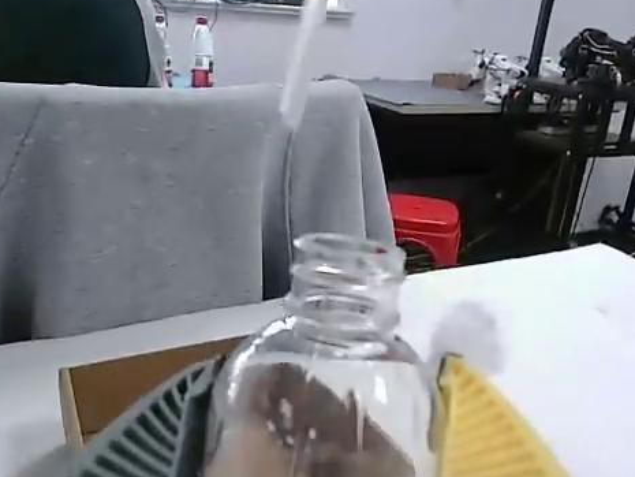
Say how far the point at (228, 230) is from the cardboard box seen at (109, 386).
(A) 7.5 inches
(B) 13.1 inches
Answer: A
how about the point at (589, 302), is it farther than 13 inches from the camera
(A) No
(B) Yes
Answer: B
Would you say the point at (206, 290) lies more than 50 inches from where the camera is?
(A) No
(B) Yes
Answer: A
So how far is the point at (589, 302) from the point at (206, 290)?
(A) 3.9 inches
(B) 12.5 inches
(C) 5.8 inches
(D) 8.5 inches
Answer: B
